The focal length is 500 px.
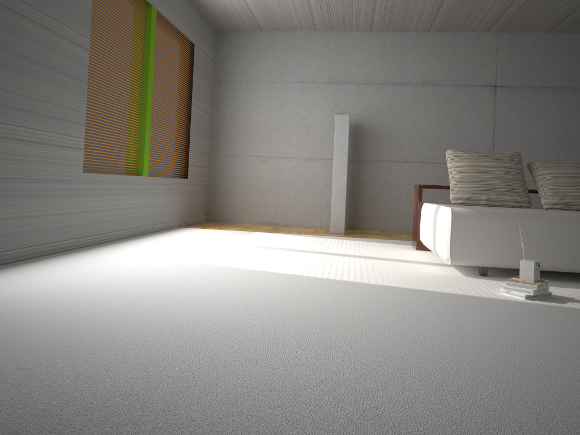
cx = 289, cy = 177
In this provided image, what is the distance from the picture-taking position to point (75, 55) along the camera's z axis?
4.17 meters

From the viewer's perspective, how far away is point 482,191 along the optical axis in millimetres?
5058

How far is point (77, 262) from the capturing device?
12.0 feet

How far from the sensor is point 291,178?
8.05m

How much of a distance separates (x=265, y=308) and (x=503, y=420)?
136 cm

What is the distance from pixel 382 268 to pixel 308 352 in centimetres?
223

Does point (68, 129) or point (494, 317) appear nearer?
point (494, 317)

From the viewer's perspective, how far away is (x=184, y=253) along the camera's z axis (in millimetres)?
4382

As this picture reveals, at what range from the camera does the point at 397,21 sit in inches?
291

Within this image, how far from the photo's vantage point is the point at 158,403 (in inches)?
55.7

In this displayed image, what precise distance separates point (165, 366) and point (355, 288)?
1.72 m

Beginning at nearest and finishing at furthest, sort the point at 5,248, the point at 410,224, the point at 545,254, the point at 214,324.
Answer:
the point at 214,324, the point at 5,248, the point at 545,254, the point at 410,224

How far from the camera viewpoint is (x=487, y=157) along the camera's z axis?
5277 mm

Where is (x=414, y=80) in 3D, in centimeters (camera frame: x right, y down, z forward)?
(195, -151, 784)

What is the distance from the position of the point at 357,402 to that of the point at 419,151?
6.67m

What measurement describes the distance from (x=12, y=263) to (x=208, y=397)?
8.74 ft

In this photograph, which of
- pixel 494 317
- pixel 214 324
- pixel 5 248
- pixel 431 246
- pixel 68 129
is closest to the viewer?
pixel 214 324

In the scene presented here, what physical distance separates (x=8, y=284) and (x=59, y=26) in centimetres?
211

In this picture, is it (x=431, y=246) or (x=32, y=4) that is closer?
(x=32, y=4)

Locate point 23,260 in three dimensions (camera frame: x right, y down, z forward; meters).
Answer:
(-1.93, 0.60, 3.63)

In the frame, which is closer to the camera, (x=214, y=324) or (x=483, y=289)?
(x=214, y=324)

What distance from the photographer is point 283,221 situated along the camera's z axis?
8.05 m

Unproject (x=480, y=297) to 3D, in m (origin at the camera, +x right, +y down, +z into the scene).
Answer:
(1.17, 0.74, 3.08)
